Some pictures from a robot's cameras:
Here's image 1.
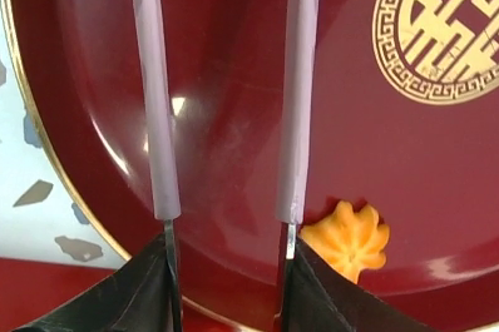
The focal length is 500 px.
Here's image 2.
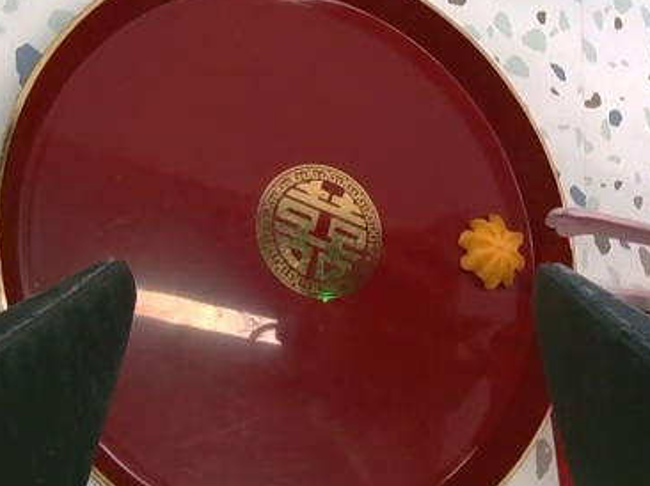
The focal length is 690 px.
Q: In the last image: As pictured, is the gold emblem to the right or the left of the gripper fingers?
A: left
